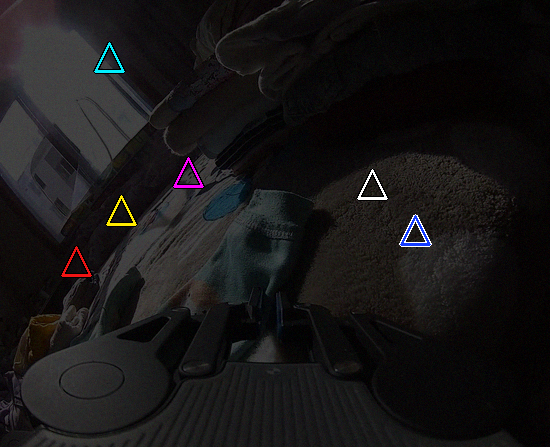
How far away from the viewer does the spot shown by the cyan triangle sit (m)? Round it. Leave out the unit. 1.3
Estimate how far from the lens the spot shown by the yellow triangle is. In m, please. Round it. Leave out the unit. 1.4
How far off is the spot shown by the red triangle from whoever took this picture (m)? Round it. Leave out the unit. 1.4
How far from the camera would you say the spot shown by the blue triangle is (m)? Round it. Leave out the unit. 0.1
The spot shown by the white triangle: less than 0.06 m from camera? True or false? False.
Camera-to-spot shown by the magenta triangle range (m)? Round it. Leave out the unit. 1.0
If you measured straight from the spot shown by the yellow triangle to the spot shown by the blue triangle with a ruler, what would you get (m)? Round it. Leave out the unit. 1.7
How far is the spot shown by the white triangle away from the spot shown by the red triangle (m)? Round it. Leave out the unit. 2.0
